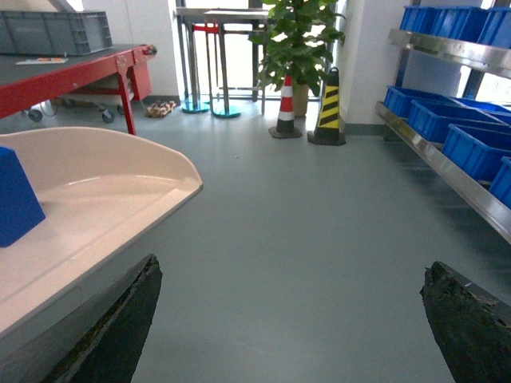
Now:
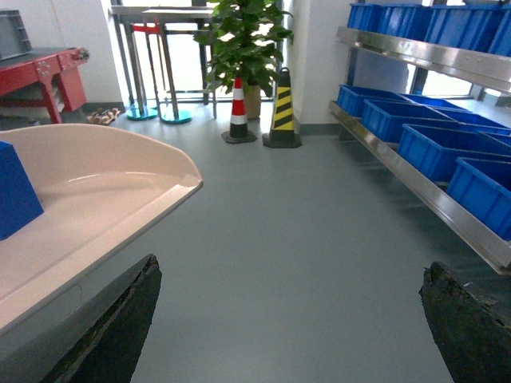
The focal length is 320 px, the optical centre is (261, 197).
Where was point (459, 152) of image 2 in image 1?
[504, 151]
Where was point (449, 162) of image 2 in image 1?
[493, 161]
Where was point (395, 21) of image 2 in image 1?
[449, 23]
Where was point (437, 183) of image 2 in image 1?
[481, 182]
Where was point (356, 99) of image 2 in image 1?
[403, 99]
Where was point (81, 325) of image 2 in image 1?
on the gripper
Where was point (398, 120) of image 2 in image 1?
[445, 120]
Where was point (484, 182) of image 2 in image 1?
out of view
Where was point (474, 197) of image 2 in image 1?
out of view
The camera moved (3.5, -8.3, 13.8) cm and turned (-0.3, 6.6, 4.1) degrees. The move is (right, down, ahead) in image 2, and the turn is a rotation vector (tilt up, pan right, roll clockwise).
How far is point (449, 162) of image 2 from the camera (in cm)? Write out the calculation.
Same point in image 1: (493, 161)
Lens distortion: small
With the camera's turn undone = (493, 161) rotated by (0.3, -6.6, -4.1) degrees = (438, 148)
Shift in y = 148 - 162 = -14 px
Pixels from centre = 148 - 197 = -49 px
Depth = (focal length · move down - pixels from centre · move ahead) / shift = (320 · (-8.3) - (-49) · 13.8) / (-14) = (-2656 - (-676.2)) / (-14) = -1979.8 / (-14) = 141.4 cm
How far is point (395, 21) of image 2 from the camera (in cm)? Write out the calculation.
Same point in image 1: (449, 23)
Lens distortion: small
With the camera's turn undone = (449, 23) rotated by (0.3, -6.6, -4.1) degrees = (391, 20)
Shift in x = 391 - 395 = -4 px, too small to triangulate
Estimated depth ≈ 171.9 cm
